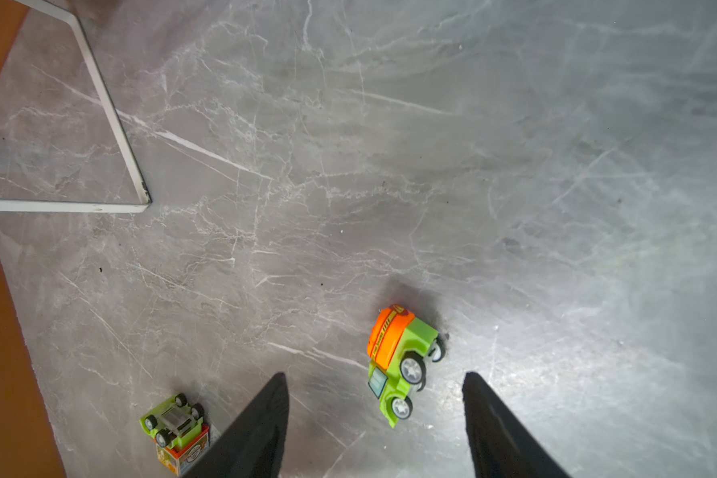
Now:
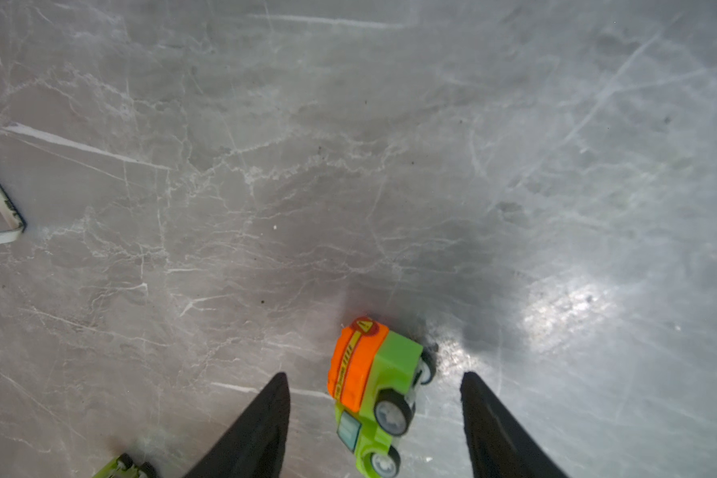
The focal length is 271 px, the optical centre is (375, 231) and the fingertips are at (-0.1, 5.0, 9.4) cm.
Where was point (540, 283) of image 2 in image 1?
[527, 298]
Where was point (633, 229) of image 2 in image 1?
[594, 269]
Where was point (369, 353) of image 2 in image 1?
[401, 326]
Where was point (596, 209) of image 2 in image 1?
[570, 252]
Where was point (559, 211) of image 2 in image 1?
[545, 249]
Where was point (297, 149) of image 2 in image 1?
[368, 180]
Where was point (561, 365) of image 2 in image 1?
[537, 361]
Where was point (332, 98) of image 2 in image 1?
[398, 151]
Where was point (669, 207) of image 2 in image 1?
[619, 258]
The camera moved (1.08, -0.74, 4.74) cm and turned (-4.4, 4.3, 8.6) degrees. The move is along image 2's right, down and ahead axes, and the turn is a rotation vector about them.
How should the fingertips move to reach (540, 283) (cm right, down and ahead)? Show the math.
Same point in image 1: (527, 298)
Lens distortion: small
Corrected for the turn = (527, 298) rotated by (4.4, -4.3, -8.6) degrees = (506, 254)
Disparity in x = 506 − 540 = -34 px
Pixels from centre = 506 − 375 = 131 px
Depth = (focal length × move right − pixels from centre × move ahead) / disparity = (271 × 1.08 − 131 × 4.74) / (-34) = (292.68 − 620.94) / (-34) = -328.26 / (-34) = 9.7 cm
Right of the camera = (x − centre x) × depth / focal length = (540 − 375) × 9.7 / 271 = 5.9 cm
Down from the camera = (y − centre y) × depth / focal length = (283 − 231) × 9.7 / 271 = 1.9 cm
Offset = (right, down, depth) − fingertips = (5.9, 1.9, 9.7) − (-0.1, 5.0, 9.4) = (6.0, -3.1, 0.3) cm
Would the fingertips close on that exact spot? no
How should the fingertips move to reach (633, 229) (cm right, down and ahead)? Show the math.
Same point in image 1: (594, 269)
Lens distortion: small
Corrected for the turn = (594, 269) rotated by (4.4, -4.3, -8.6) degrees = (563, 217)
Disparity in x = 563 − 633 = -70 px
Pixels from centre = 563 − 375 = 188 px
Depth = (focal length × move right − pixels from centre × move ahead) / disparity = (271 × 1.08 − 188 × 4.74) / (-70) = (292.68 − 891.12) / (-70) = -598.44 / (-70) = 8.5 cm
Right of the camera = (x − centre x) × depth / focal length = (633 − 375) × 8.5 / 271 = 8.1 cm
Down from the camera = (y − centre y) × depth / focal length = (229 − 231) × 8.5 / 271 = -0.1 cm
Offset = (right, down, depth) − fingertips = (8.1, -0.1, 8.5) − (-0.1, 5.0, 9.4) = (8.2, -5.1, -0.9) cm
Would the fingertips close on that exact spot? no
